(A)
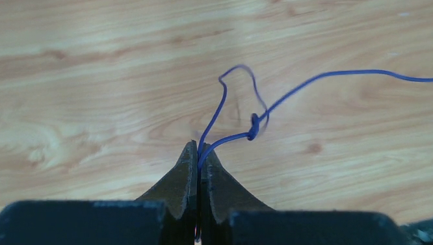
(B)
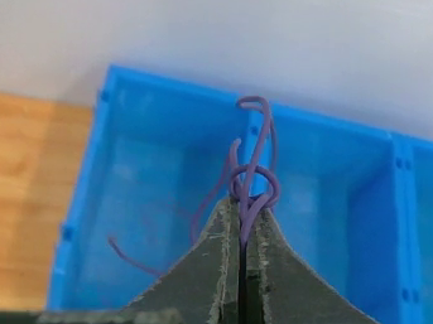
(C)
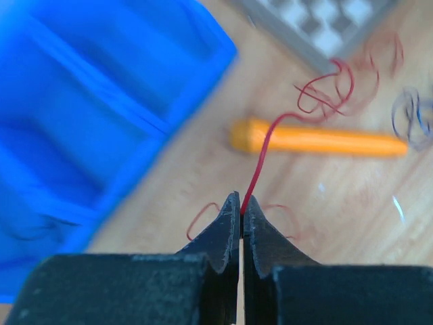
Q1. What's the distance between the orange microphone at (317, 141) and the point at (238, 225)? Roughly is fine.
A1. Looks like 310mm.

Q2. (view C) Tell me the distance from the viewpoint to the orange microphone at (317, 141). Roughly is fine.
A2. 379mm or so.

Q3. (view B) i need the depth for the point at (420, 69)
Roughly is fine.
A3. I'd say 532mm.

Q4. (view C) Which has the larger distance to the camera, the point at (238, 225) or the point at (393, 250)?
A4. The point at (393, 250), I'd say.

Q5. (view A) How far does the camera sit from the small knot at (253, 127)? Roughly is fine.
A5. 291mm or so.

